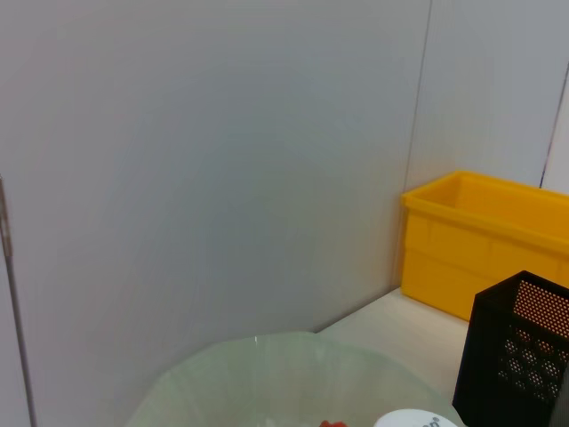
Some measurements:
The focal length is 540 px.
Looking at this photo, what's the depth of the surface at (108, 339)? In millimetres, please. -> The surface at (108, 339) sits about 355 millimetres away.
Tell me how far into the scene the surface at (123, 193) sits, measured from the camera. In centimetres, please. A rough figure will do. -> I'd say 33 centimetres.
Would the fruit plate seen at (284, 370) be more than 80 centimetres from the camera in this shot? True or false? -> False.
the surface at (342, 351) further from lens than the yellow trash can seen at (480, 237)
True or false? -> False.
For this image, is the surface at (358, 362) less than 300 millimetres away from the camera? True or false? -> False.
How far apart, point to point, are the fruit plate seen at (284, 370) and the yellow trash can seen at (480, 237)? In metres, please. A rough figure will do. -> Roughly 0.23 metres in a straight line.
